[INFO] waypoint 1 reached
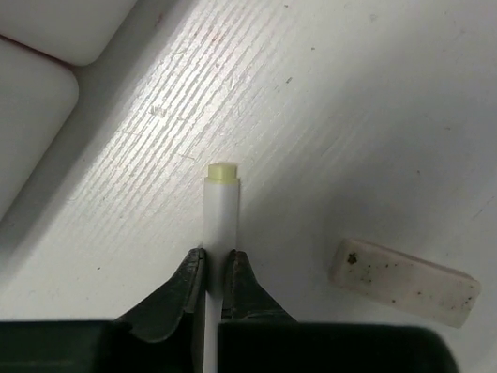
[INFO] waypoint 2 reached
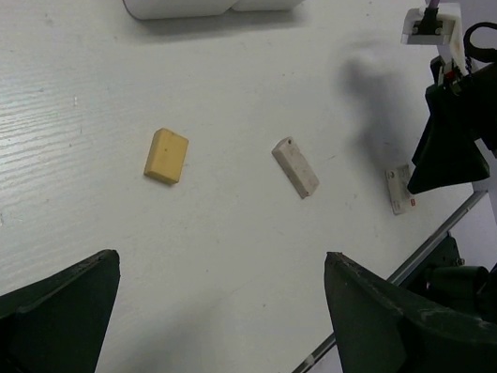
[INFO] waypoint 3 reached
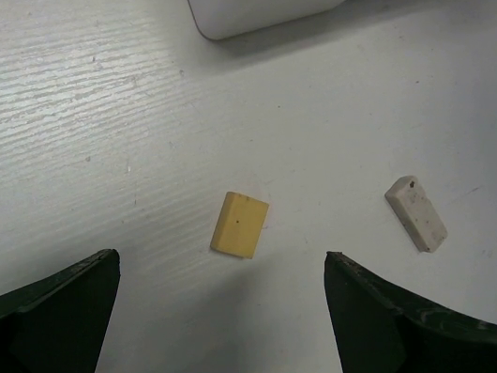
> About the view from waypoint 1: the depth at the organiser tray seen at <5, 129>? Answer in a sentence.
The camera is separated from the organiser tray seen at <5, 129> by 0.110 metres.
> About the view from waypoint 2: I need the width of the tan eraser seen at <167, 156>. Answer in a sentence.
To grasp the tan eraser seen at <167, 156>, the gripper must open about 0.024 metres.
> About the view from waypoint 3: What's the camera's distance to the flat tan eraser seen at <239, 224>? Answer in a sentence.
The flat tan eraser seen at <239, 224> lies at roughly 0.197 metres from the camera.
